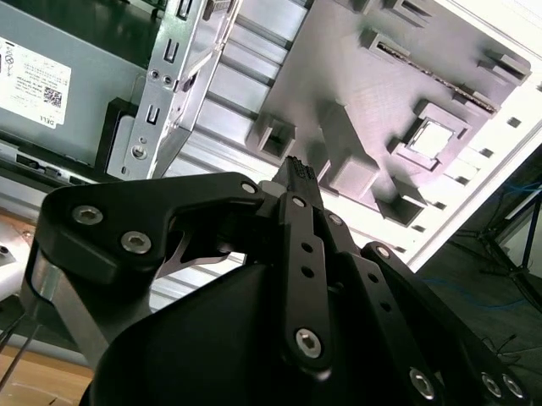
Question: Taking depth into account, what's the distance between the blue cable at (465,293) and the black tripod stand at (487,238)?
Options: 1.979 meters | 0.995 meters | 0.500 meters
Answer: 0.500 meters

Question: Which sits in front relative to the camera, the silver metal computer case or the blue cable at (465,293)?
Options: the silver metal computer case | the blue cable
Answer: the silver metal computer case

